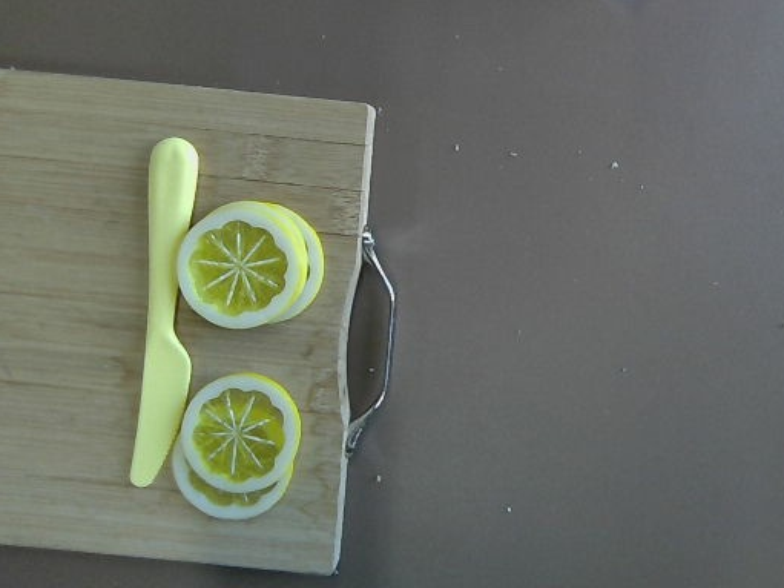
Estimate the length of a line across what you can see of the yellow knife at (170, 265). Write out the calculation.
Actual span ≈ 16.7 cm
Endpoints: (157, 473), (178, 139)
Span in pixels = √((178 - 157)² + (473 - 139)²) = 335 px
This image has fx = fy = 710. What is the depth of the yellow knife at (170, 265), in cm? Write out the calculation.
Depth = focal length · actual span / span in pixels = 710 · 16.7 / 335 = 35.4 cm
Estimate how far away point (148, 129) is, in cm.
34.2
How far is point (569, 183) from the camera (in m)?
0.36
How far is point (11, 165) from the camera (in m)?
0.34
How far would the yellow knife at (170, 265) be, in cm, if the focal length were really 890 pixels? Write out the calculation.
Depth = focal length · actual span / span in pixels = 890 · 16.7 / 335 = 44.4 cm
